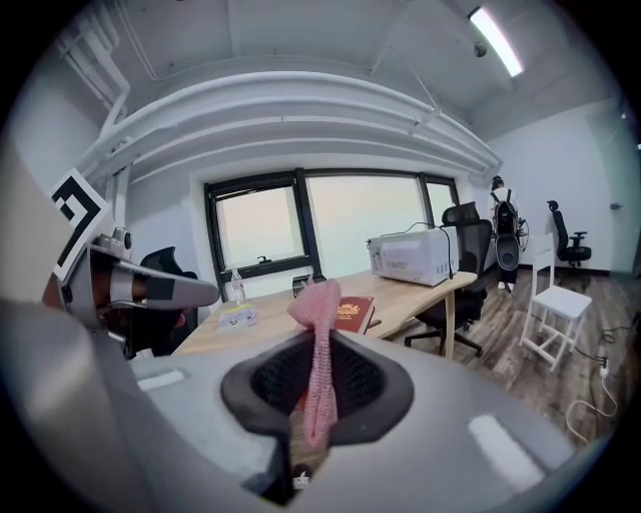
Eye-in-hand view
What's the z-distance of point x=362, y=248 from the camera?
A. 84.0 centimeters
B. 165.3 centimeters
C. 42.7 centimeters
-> B
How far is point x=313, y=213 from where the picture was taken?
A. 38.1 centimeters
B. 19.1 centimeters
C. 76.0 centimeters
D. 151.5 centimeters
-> D
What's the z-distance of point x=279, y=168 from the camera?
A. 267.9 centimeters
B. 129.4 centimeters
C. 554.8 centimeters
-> B
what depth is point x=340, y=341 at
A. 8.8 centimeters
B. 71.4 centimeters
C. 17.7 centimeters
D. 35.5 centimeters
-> A
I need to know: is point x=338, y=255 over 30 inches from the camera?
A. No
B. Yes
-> B
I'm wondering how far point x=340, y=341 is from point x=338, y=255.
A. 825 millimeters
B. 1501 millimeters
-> B
